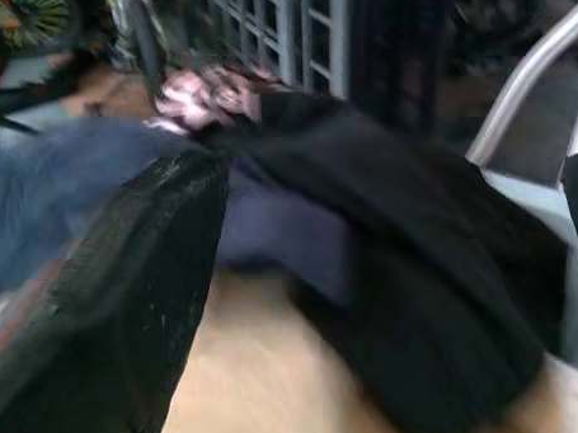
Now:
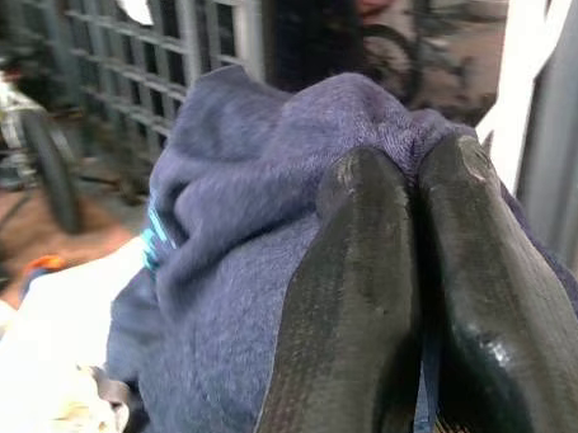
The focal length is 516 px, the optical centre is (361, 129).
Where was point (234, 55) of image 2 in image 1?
out of view
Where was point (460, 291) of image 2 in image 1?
on the gripper
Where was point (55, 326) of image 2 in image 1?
hidden
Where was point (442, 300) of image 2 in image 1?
on the gripper
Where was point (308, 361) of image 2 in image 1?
on the gripper
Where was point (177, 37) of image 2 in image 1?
out of view
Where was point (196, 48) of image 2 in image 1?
out of view
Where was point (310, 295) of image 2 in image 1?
on the gripper
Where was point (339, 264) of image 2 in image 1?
on the gripper
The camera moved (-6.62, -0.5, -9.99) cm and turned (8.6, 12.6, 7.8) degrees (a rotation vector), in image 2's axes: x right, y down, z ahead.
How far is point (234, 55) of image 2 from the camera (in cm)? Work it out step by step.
In image 1: out of view, so can't triangulate
Estimated depth: about 117.7 cm
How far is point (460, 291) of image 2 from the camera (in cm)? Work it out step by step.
In image 1: it moves with the camera, so can't triangulate
Estimated depth: about 6.0 cm
